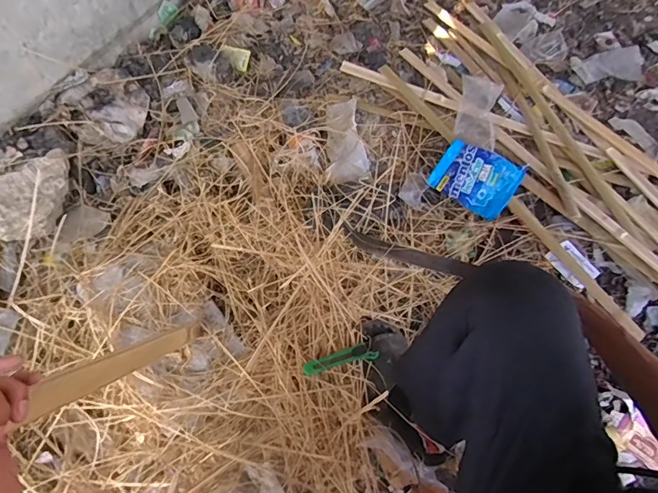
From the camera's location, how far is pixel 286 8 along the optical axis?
1348mm

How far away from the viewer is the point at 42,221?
3.013 feet

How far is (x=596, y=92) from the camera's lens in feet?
3.886

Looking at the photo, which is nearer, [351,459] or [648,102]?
[351,459]

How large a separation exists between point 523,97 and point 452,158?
1.000 ft

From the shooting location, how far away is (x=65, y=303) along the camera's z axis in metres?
0.810

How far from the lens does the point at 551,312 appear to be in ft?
1.487

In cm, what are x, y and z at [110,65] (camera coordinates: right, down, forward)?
(-59.5, -49.3, 117.9)

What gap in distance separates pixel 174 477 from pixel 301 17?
4.170ft

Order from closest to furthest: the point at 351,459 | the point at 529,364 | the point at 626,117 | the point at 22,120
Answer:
the point at 529,364, the point at 351,459, the point at 22,120, the point at 626,117

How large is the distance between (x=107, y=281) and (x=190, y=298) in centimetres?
16.0

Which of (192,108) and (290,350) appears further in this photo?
(192,108)

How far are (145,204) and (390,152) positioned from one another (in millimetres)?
596

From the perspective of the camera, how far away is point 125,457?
74.0 centimetres

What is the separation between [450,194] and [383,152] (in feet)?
0.645

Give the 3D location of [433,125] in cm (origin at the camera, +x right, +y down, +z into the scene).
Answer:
(27.0, -31.3, 110.8)

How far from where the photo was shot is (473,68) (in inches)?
48.41

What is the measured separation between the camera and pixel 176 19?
4.177 ft

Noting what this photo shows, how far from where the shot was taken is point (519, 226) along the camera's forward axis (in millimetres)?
1013

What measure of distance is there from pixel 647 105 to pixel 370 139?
0.748 meters

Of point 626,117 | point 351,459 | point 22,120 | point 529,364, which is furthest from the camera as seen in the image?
point 626,117

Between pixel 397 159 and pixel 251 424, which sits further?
pixel 397 159

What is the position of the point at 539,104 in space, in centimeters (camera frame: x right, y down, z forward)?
(55.1, -37.3, 112.2)
